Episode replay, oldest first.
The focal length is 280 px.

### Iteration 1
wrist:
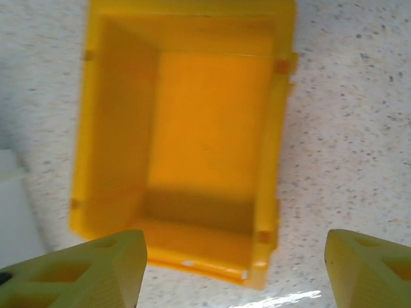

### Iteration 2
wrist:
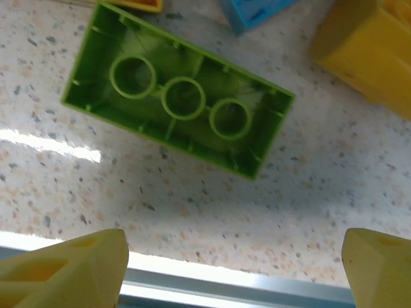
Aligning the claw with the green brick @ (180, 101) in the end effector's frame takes 2 centimetres to the left and 4 centimetres up.
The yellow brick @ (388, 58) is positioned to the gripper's right.
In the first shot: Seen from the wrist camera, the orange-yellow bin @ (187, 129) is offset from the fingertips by 4 centimetres to the left.
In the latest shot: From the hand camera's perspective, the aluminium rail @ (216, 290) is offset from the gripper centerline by 5 centimetres down.
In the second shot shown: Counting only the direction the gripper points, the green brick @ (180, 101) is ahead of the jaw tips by 3 centimetres.
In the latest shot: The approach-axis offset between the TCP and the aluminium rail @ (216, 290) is 2 centimetres.
